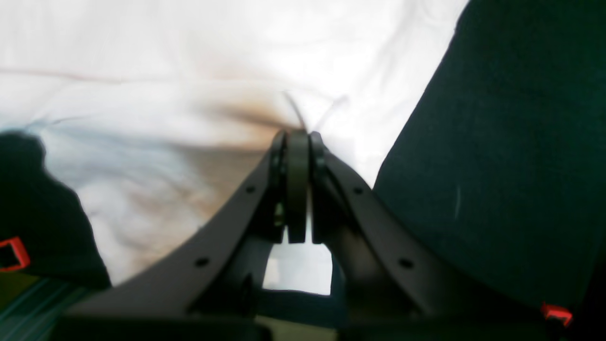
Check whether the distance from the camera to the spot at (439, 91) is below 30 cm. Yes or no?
yes

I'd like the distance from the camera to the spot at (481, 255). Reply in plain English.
Looking through the camera, the spot at (481, 255) is about 19.7 cm away.

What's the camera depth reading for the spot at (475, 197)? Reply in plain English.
Judging by eye, the spot at (475, 197) is 18.3 cm from the camera.

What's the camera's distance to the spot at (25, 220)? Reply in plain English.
The spot at (25, 220) sits 21.5 cm from the camera.

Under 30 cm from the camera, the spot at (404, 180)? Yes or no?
yes

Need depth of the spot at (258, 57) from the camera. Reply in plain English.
Along the camera's viewing axis, the spot at (258, 57) is 14.6 cm out.

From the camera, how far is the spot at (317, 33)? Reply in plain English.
The spot at (317, 33) lies at roughly 15.2 cm from the camera.

